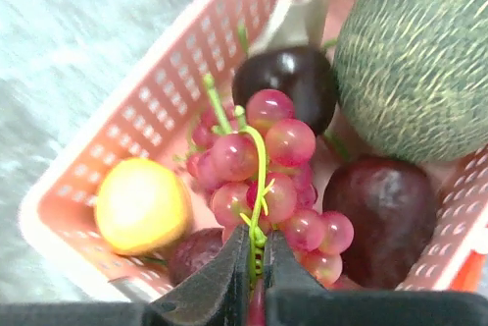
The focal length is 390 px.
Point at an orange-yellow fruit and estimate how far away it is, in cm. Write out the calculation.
Pixel: (140, 204)
Opposite edges: (98, 227), (184, 184)
Apparent span = sqrt((184 - 98)^2 + (227 - 184)^2) = 96 px
True span: about 5.8 cm
Depth = focal length * true span / apparent span = 390 * 5.8 / 96 = 23.6 cm
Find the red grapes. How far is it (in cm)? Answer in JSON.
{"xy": [270, 178], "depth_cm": 14.0}
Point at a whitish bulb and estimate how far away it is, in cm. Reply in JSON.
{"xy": [294, 19], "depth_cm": 24.2}
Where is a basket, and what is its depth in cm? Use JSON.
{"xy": [82, 168], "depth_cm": 22.7}
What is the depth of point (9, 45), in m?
0.32
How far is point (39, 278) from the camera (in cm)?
28.4
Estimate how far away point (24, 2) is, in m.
0.33
